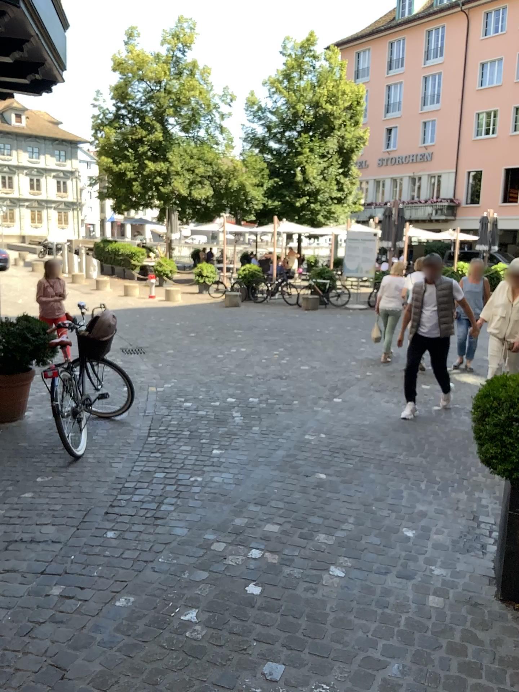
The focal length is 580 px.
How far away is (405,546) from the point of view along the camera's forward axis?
3338 millimetres

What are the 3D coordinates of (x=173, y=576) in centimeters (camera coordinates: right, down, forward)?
(-45, 119, 297)

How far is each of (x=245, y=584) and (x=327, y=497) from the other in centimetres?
122

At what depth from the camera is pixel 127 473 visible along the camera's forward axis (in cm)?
434

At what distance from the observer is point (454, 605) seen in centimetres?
276

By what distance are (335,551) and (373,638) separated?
29.4 inches

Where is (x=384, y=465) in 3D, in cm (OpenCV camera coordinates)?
(98, 97, 464)

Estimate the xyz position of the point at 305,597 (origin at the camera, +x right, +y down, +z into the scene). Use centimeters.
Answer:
(22, 122, 281)

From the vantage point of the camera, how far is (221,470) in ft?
14.6

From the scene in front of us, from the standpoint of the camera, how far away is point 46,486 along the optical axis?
4.05 m

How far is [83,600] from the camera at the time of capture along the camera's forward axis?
2740 mm

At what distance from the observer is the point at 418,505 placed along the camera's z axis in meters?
3.90

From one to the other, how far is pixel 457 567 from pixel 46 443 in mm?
3418

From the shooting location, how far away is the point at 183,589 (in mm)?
2857

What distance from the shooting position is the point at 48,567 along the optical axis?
3.01 meters
